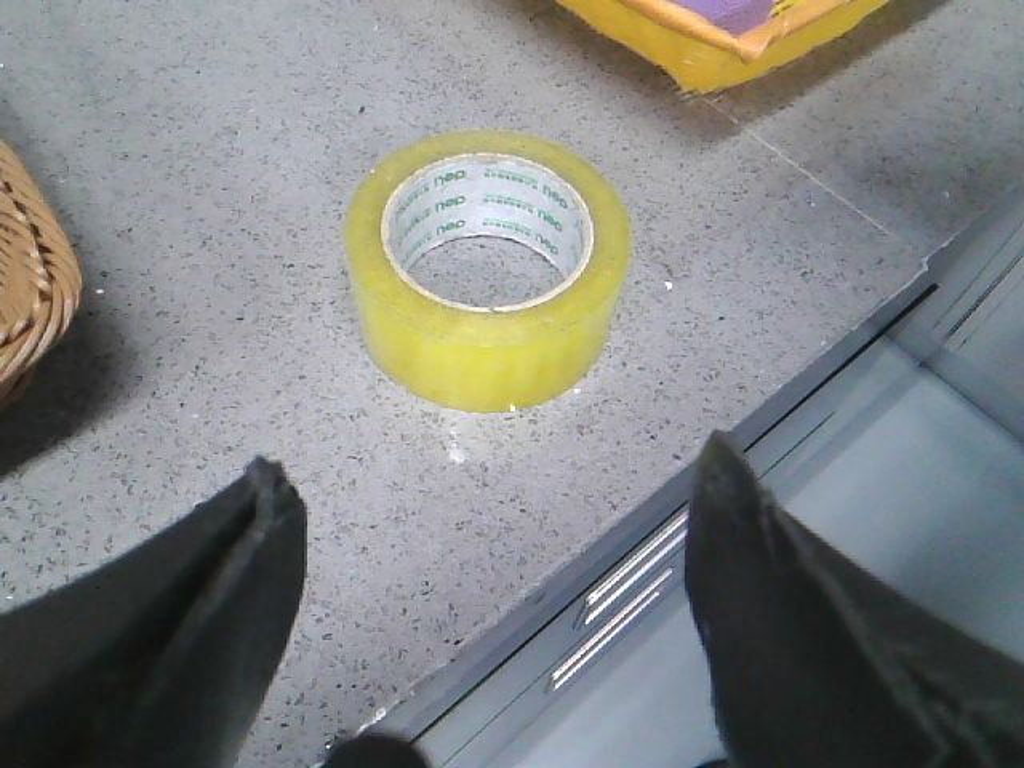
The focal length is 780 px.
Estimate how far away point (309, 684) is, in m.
0.253
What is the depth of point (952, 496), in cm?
124.1
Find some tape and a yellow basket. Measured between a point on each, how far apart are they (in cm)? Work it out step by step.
Tape: pixel (450, 188), depth: about 33.6 cm
Yellow basket: pixel (706, 56), depth: about 35.5 cm
Difference across the image: about 13.0 cm
Depth difference = 35.5 - 33.6 = 1.9 cm
Straight-line distance = sqrt(difference across the image^2 + depth difference^2) = sqrt(13.0^2 + 1.9^2) = 13.1 cm
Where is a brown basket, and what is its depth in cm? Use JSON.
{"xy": [40, 276], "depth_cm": 25.5}
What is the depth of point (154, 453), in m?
0.295
